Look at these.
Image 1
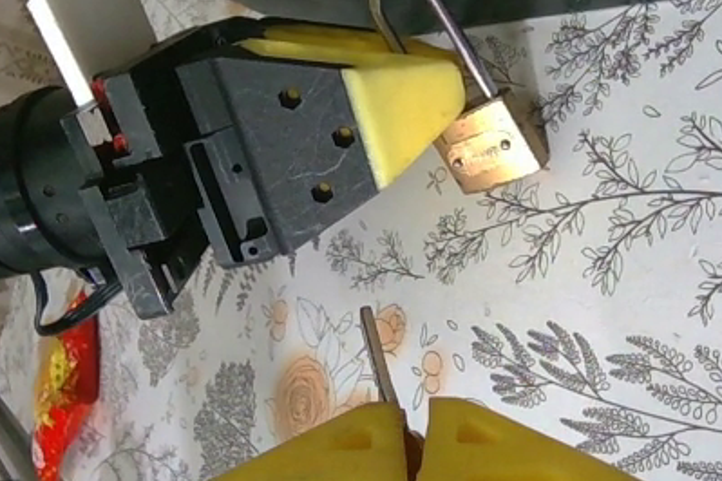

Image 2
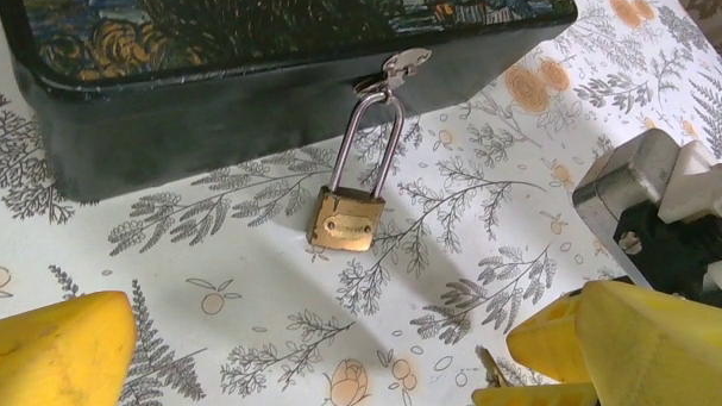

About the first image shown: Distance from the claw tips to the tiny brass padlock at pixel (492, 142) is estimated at five inches.
